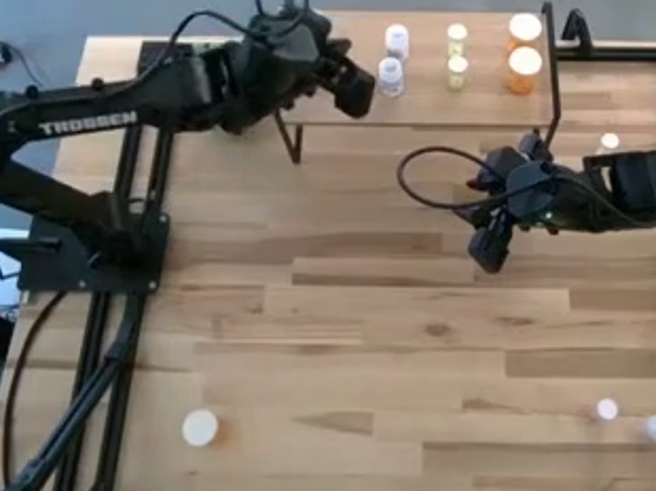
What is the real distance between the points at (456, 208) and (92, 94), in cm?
45.0
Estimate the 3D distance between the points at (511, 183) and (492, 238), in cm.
6.9
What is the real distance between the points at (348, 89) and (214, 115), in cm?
17.1
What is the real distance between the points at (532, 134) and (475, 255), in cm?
17.6
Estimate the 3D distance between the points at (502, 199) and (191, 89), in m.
0.360
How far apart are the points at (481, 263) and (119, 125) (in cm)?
43.3
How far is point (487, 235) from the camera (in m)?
0.789
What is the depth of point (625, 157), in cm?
72.1
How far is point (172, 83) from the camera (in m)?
0.719
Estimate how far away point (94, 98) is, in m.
0.693
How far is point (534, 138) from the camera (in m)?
0.853
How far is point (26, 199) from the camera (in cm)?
77.1
